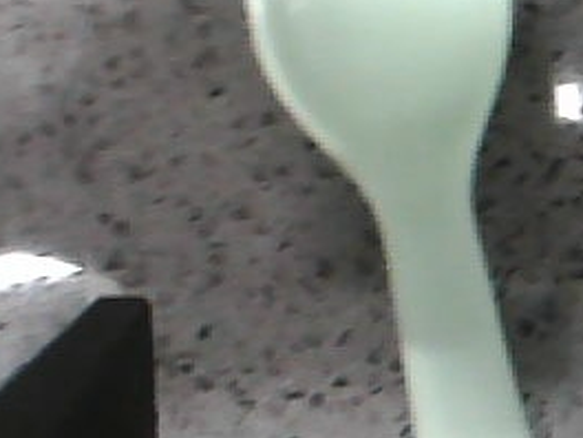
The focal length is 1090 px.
Q: Quick one: depth of the spot at pixel x=257, y=65?
a) 0.144 m b) 0.567 m c) 0.286 m
A: a
Q: Let me know the depth of the spot at pixel x=564, y=366.
a) 0.155 m b) 0.041 m c) 0.300 m d) 0.080 m
A: a
Q: What depth would a depth sensor at the camera report for the spot at pixel x=40, y=164?
a) 0.086 m b) 0.148 m
A: b
Q: Distance of the spot at pixel x=206, y=277 from the lens?
a) 0.060 m b) 0.038 m c) 0.152 m d) 0.096 m
A: c
